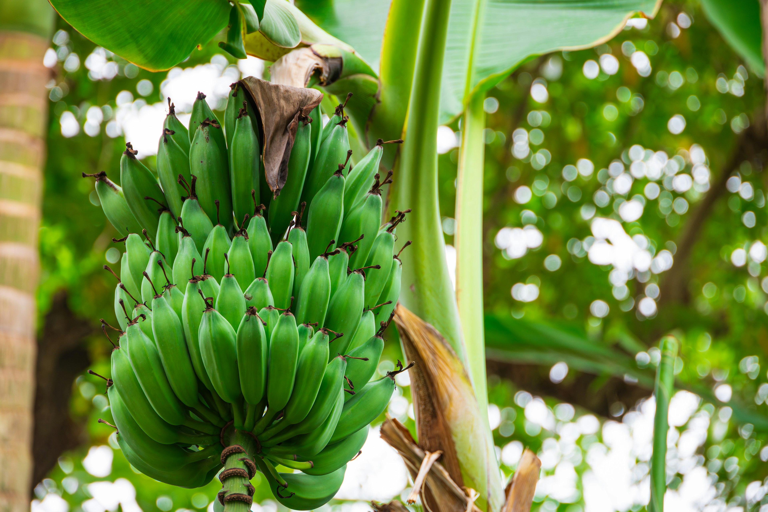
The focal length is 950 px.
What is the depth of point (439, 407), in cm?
105.0
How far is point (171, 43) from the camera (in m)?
1.039
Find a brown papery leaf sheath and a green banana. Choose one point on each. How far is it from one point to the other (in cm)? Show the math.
Brown papery leaf sheath: at (279, 123), depth ≈ 88.0 cm
Green banana: at (292, 182), depth ≈ 90.5 cm
Gap in the image plane ≈ 5.4 cm
Depth gap = 90.5 - 88.0 = 2.5 cm
Total distance = √(gap in the image plane² + depth gap²) = √(5.4² + 2.5²) = 6.0 cm
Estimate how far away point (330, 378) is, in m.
0.836
